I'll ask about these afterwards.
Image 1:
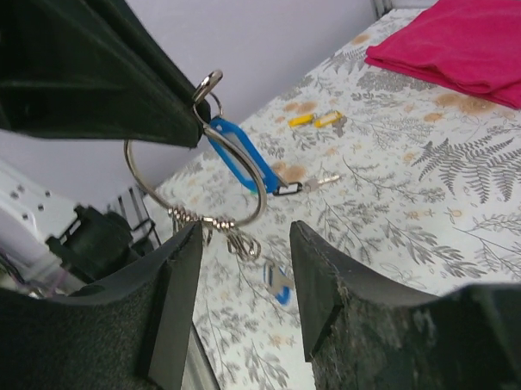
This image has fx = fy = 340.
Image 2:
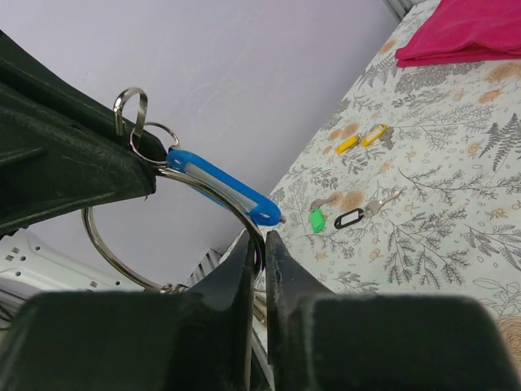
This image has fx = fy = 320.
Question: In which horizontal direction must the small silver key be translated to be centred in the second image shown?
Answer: Left.

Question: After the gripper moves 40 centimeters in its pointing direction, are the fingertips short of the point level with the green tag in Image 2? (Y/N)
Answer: N.

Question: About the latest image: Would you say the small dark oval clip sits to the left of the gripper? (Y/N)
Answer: N.

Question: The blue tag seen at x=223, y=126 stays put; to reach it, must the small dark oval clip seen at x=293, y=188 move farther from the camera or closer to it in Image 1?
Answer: Closer.

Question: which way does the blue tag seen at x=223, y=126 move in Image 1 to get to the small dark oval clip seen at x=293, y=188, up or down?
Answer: Down.

